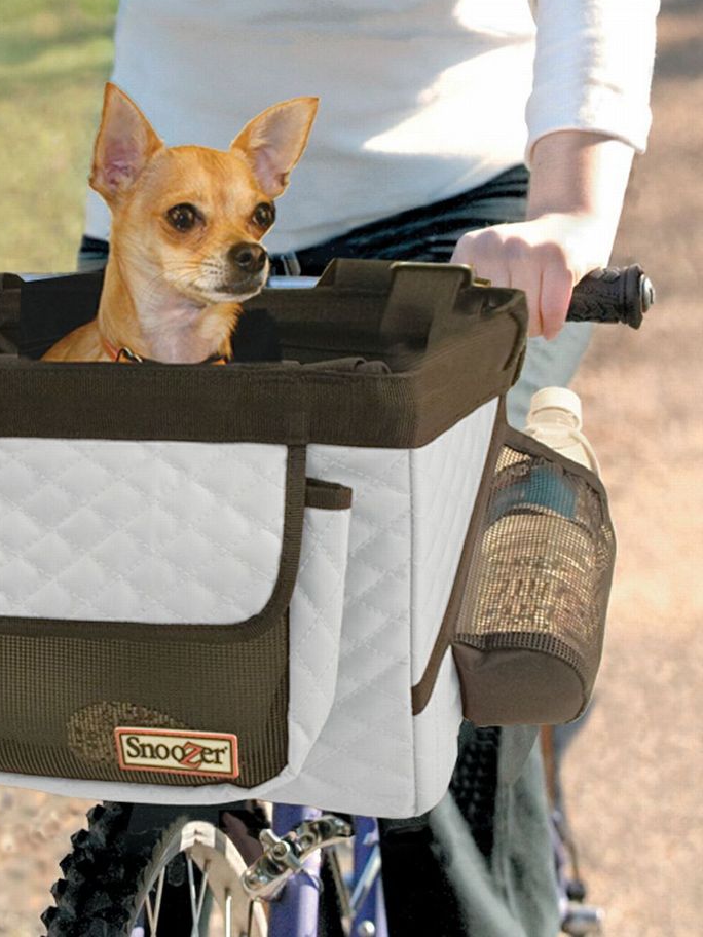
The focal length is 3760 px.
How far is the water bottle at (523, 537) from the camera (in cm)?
194.7
